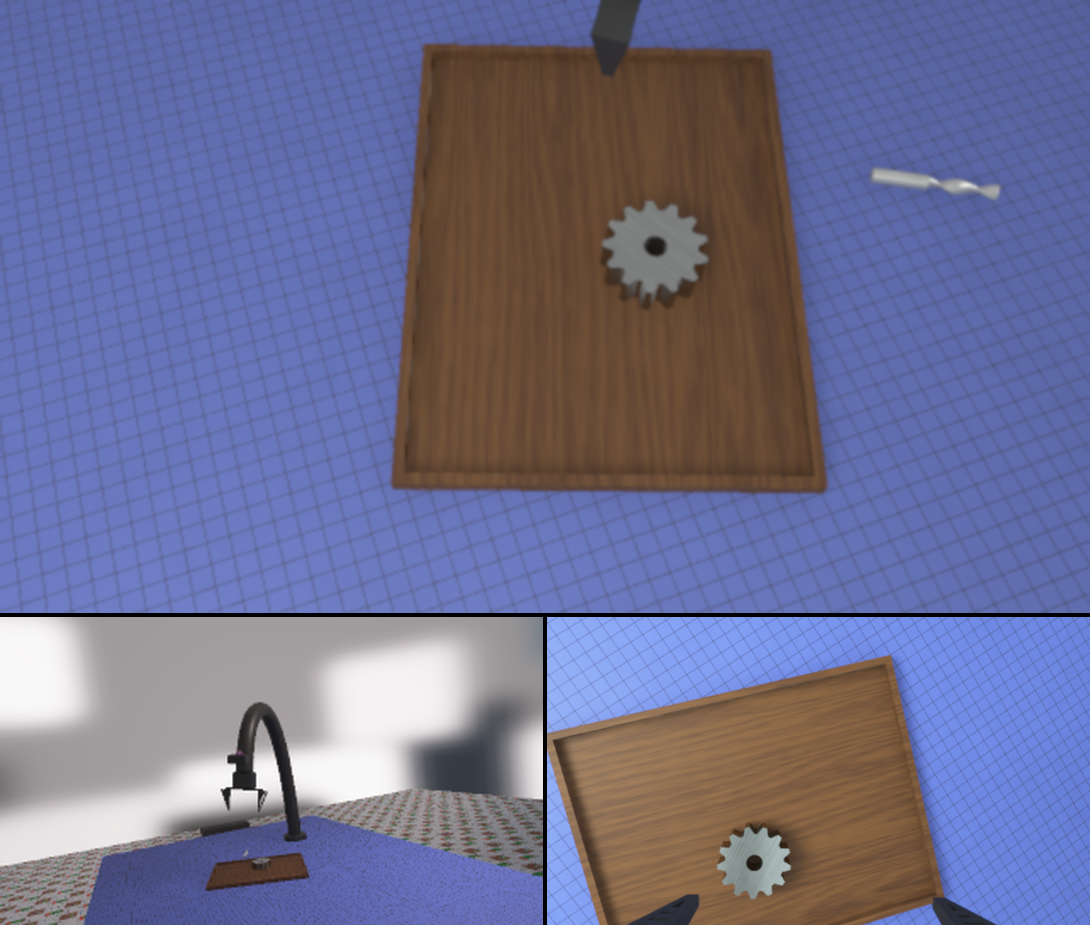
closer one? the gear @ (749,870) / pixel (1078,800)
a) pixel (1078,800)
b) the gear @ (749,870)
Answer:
b
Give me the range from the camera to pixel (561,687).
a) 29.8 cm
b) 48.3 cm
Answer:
a
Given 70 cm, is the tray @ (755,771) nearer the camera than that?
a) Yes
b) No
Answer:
a
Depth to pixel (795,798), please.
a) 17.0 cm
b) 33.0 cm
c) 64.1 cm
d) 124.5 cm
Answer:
b
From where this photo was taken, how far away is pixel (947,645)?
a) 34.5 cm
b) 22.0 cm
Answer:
a
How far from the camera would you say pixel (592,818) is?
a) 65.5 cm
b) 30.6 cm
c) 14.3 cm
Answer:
b
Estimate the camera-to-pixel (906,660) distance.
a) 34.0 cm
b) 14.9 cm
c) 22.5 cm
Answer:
a
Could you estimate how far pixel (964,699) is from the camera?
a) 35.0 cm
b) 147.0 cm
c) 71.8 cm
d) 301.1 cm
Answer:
a
